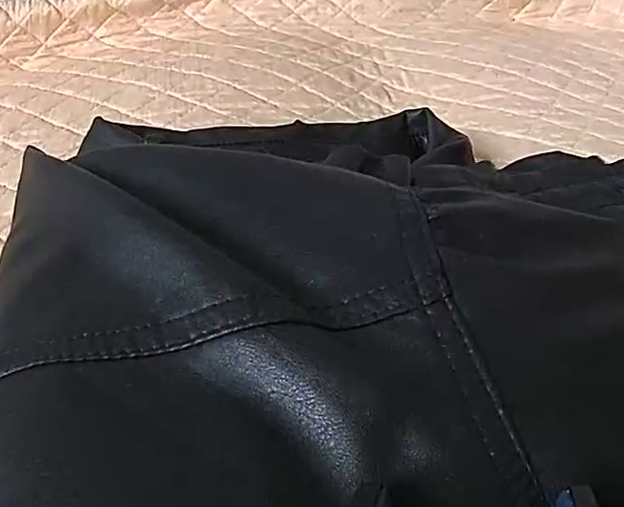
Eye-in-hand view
Relative to the camera, pixel (21, 243) sits at a depth of 182mm.
Along the camera's viewing axis, pixel (142, 397) is 136mm out.
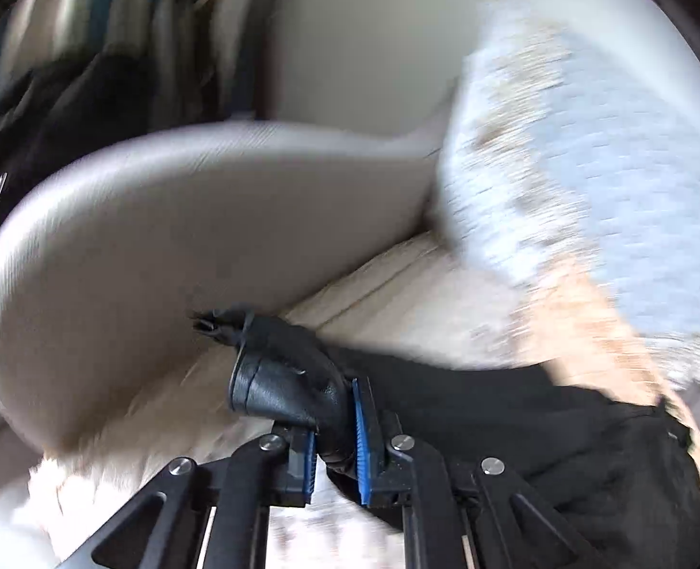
Relative to the camera, pixel (231, 427) sits at a depth of 145mm.
Along the camera's viewing axis, pixel (315, 395) is 93mm out.
